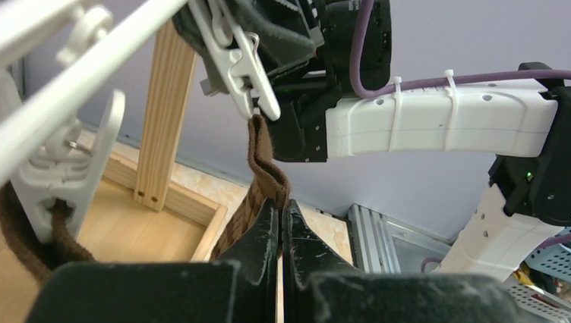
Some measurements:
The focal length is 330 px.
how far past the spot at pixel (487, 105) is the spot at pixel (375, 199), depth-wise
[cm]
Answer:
49.8cm.
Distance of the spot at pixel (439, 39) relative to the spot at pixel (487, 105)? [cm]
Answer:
32.4cm.
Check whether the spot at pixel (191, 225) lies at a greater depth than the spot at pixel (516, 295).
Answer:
No.
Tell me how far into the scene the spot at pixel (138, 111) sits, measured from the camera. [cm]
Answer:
63.4cm.
